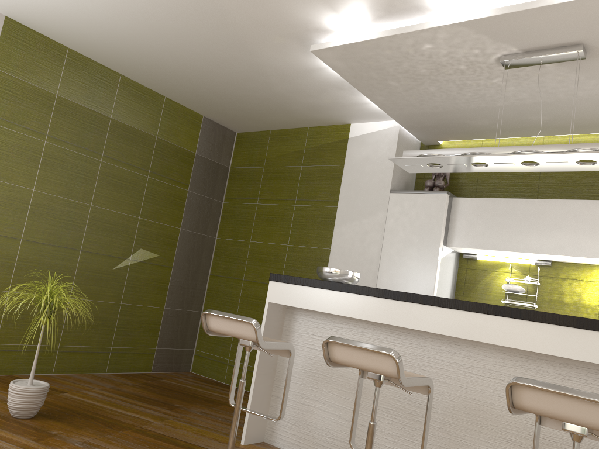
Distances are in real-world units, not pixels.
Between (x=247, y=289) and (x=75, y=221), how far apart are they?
5.98 feet

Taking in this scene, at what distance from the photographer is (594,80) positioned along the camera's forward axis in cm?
331

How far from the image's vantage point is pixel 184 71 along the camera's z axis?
450 cm

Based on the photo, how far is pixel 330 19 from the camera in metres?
3.27

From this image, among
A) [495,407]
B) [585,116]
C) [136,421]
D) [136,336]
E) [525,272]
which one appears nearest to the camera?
[495,407]

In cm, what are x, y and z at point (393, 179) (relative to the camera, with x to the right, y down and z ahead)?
(85, -41, 472)

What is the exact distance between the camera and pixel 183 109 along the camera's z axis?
17.8 feet

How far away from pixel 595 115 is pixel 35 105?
434cm

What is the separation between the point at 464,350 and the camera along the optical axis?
9.43ft

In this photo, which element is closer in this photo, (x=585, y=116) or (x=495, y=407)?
(x=495, y=407)

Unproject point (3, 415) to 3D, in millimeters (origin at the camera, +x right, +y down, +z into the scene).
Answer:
(-1803, 1164, 3163)

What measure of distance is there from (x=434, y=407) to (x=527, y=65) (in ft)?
6.96

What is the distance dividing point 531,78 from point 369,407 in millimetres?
2362

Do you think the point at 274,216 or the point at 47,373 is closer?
the point at 47,373

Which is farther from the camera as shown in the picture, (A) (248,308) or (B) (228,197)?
(B) (228,197)

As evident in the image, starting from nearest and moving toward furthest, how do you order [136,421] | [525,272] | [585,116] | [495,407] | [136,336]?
[495,407]
[136,421]
[585,116]
[525,272]
[136,336]

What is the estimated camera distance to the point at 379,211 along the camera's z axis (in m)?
4.70

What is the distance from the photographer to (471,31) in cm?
299

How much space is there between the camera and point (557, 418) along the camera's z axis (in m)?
1.88

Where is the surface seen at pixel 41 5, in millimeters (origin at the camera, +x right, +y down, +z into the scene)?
(-1861, -1582, 3747)

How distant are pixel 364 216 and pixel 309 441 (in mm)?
2134

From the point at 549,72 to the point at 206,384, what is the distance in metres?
4.02

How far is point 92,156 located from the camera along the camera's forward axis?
15.2ft
